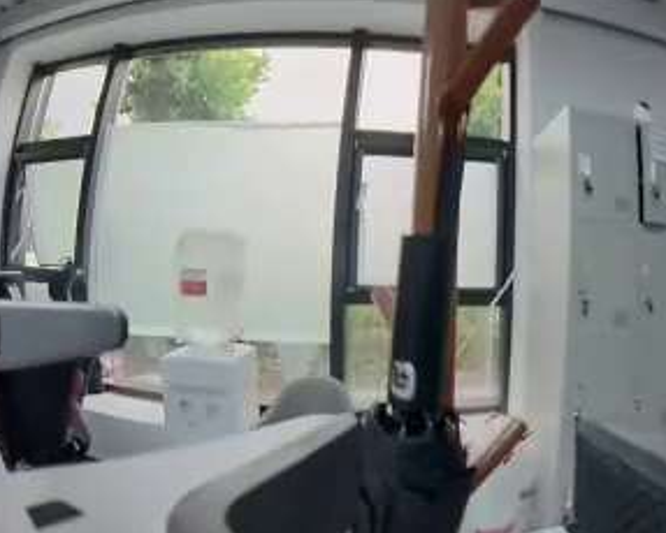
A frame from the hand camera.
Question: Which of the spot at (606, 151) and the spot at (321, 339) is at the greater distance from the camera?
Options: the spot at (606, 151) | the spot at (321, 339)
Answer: the spot at (321, 339)

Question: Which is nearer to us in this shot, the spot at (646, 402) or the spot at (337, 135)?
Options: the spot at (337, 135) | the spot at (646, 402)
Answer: the spot at (646, 402)

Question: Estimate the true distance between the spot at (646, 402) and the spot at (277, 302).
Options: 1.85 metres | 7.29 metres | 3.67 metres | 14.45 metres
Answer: 1.85 metres

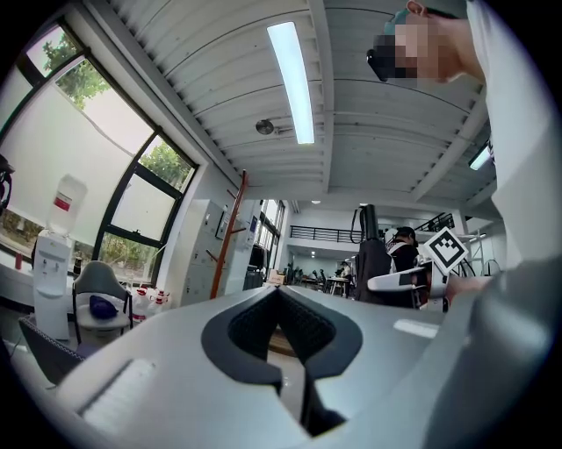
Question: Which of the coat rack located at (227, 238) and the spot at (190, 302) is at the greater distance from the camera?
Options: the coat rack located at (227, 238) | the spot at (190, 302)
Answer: the spot at (190, 302)

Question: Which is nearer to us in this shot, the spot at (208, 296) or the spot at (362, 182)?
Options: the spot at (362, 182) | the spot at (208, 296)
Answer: the spot at (208, 296)

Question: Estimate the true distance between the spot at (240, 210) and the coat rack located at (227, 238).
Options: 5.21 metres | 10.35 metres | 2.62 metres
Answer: 2.62 metres

